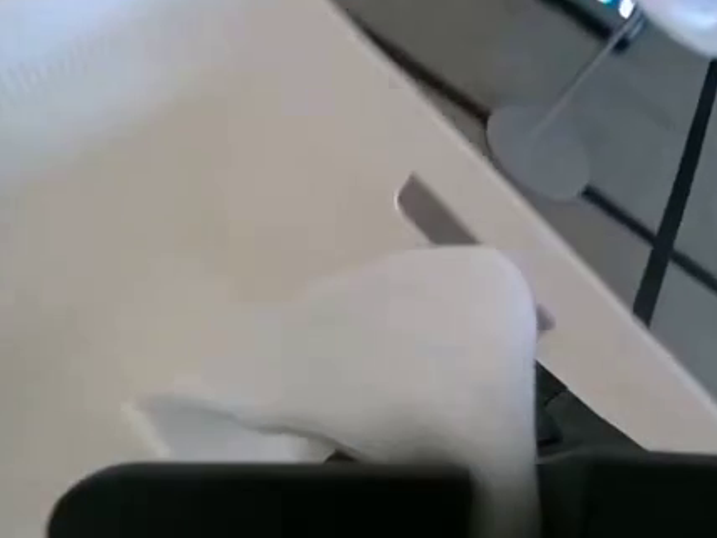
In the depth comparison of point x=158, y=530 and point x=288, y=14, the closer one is point x=158, y=530.
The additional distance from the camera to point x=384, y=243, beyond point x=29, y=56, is 2.0 inches.
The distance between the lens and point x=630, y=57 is 75.6 inches.
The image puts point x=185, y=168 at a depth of 11.3 inches.
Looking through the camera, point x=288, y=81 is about 9.1 inches away.
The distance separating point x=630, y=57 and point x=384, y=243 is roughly 82.6 inches.
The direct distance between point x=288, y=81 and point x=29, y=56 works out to 3.6 inches.
